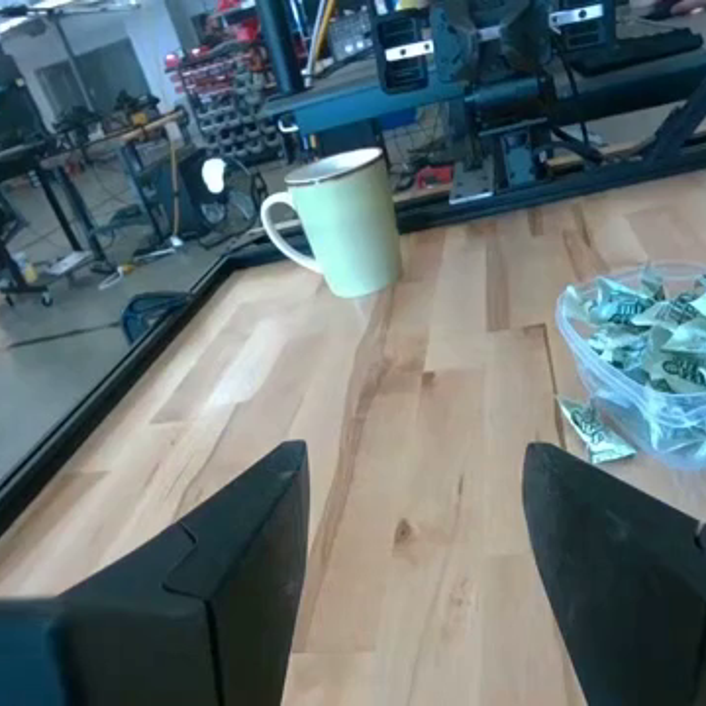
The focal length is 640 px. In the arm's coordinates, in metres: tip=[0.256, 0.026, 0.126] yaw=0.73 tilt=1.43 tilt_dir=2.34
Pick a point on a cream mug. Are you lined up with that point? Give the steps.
Cream mug: pixel (340, 197)
Going straight down, the gripper lands: below the picture
Gap right in the picture ≈ -0.038 m
Gap up in the picture ≈ 0.385 m
Picture right, in the arm's axes = (cos(yaw), sin(yaw)) = (cos(0.73), sin(0.73)) = (0.745, 0.667)
Picture up, in the arm's axes = (-sin(yaw), cos(yaw)) = (-0.667, 0.745)
Move = gap right × picture right + gap up × picture up = -0.038 × (0.745, 0.667) + 0.385 × (-0.667, 0.745) = (-0.285, 0.261) m
Goal = tip + move = (0.256, 0.026) + (-0.285, 0.261) = (-0.029, 0.287) m
Length of the move = √((-0.285)² + 0.261²) = 0.386 m
Lined up (within 0.02 m)? 0.386 ≥ 0.02, so no
